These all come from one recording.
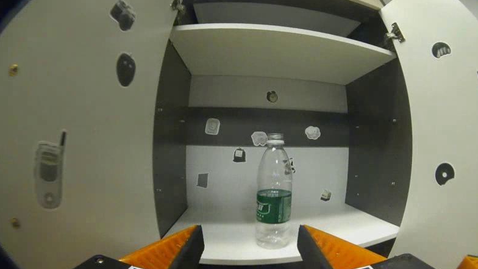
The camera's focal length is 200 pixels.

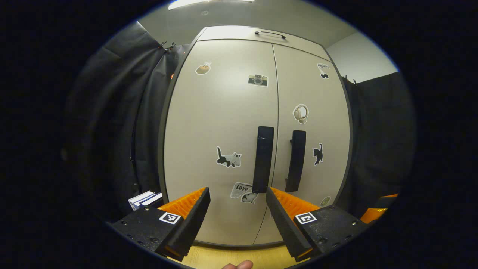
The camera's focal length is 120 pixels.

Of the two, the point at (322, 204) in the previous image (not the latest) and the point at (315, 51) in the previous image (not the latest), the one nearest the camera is the point at (315, 51) in the previous image (not the latest).
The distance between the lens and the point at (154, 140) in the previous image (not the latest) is 0.300 m.
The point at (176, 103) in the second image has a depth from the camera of 0.206 m.
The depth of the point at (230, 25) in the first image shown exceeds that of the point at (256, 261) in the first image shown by 0.053 m.
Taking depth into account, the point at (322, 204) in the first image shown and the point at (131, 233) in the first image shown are 0.531 m apart.
